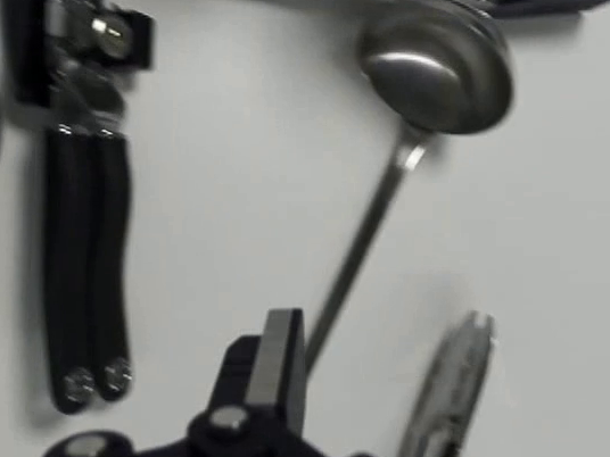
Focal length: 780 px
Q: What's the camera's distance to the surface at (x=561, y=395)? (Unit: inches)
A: 19.5 in from the camera.
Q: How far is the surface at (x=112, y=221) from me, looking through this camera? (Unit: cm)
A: The camera is 38.4 cm from the surface at (x=112, y=221).
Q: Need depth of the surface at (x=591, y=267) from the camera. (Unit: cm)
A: Roughly 50.0 cm from the viewpoint.
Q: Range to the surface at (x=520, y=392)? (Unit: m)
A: I'd estimate 0.484 m.
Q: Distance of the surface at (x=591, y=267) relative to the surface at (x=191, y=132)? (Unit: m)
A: About 0.272 m.
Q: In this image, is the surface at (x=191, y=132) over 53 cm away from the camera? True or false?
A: false
